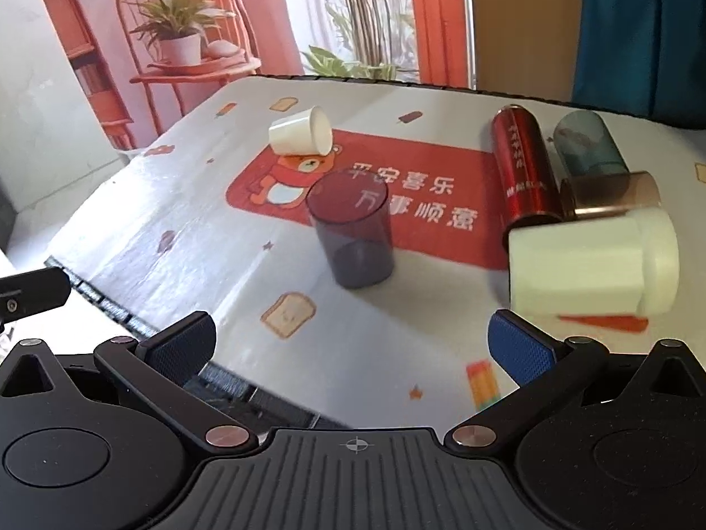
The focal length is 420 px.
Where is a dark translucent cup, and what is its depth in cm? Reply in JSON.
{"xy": [351, 228], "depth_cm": 33.6}
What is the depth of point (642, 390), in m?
0.061
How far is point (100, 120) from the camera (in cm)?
125.7
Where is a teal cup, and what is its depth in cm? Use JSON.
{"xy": [587, 144], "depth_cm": 39.8}
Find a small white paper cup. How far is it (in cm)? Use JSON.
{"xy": [301, 131], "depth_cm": 51.7}
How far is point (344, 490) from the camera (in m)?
0.046
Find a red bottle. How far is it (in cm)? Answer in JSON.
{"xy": [522, 170], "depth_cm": 37.9}
